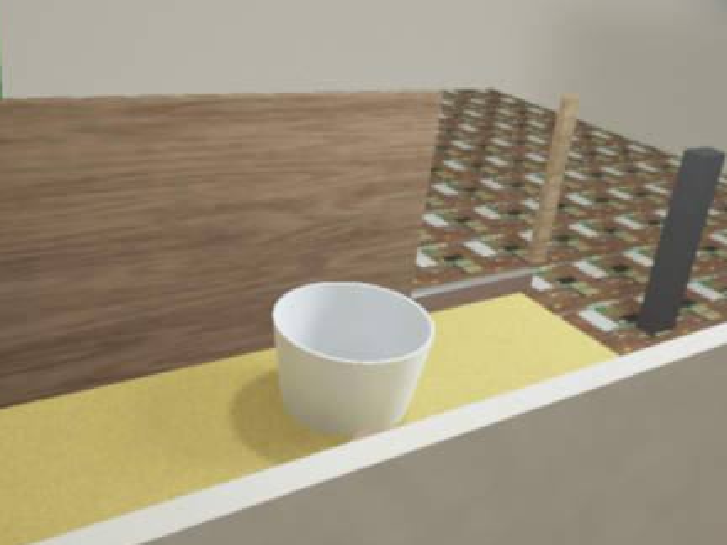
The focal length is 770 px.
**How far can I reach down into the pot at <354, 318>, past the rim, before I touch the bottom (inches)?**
4.9

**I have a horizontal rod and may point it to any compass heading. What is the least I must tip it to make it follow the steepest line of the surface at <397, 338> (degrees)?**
81

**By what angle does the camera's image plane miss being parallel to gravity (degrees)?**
25

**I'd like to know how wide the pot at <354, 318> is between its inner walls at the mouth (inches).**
8.8

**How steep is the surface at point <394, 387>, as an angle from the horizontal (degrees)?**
80

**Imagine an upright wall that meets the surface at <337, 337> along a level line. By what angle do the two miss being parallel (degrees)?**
10

